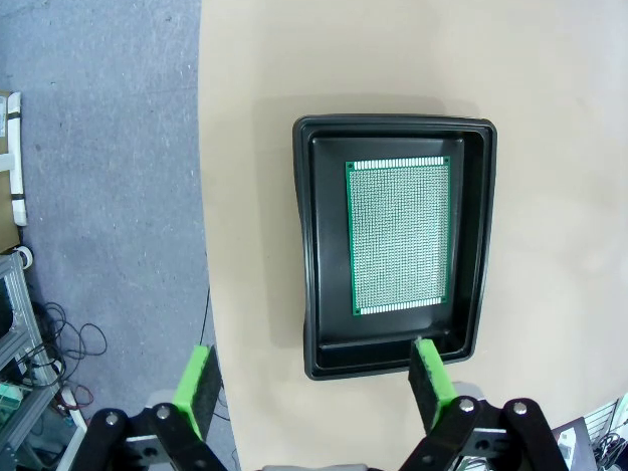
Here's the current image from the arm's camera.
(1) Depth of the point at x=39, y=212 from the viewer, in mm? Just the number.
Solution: 1043
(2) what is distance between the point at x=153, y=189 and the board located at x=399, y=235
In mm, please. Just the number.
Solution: 1000
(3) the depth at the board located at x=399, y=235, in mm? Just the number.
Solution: 267
